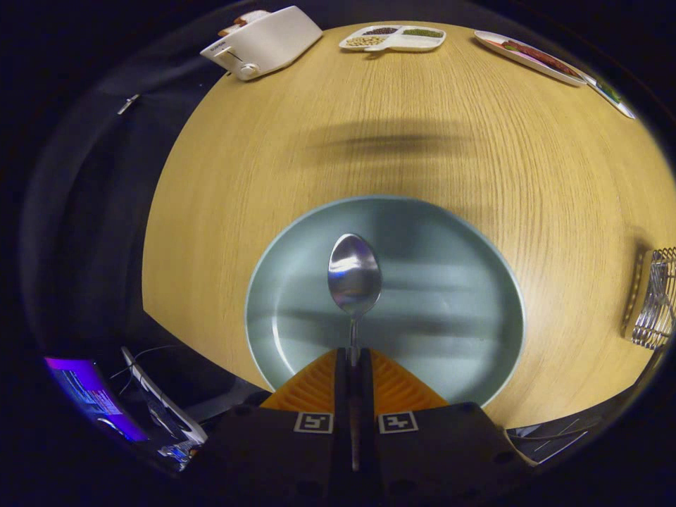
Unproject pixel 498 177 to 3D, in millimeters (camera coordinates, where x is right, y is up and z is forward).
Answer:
(124, 71, 141)

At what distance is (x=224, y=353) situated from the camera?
0.235 metres

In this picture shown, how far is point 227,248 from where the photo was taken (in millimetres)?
236

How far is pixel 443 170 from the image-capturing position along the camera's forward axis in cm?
15.8

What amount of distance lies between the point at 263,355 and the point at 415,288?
0.140 metres

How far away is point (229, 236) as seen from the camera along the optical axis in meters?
0.236

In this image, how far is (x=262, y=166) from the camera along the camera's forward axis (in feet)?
0.747

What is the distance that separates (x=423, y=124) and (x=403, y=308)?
7.19 inches

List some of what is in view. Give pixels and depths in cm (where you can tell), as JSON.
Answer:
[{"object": "white toaster", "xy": [263, 43]}, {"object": "wire cutlery holder", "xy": [664, 296]}, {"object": "wooden worktop", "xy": [393, 105], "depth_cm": 17.9}, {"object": "spoon", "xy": [354, 273], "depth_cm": 16.0}, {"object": "long white dish", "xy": [530, 56]}, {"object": "pale green plate", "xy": [449, 310], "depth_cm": 14.3}]

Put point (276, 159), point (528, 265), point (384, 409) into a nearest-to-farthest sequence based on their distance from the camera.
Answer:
point (384, 409) → point (528, 265) → point (276, 159)

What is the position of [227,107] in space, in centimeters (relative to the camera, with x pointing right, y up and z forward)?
(-20.0, 29.6, 29.1)

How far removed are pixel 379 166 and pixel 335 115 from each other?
0.094 metres

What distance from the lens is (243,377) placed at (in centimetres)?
22.3

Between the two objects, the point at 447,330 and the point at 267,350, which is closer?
the point at 447,330

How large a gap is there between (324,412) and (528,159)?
24.1 centimetres

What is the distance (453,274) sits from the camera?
5.66 inches

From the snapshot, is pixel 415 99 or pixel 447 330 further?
pixel 415 99

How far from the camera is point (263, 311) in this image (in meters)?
0.178
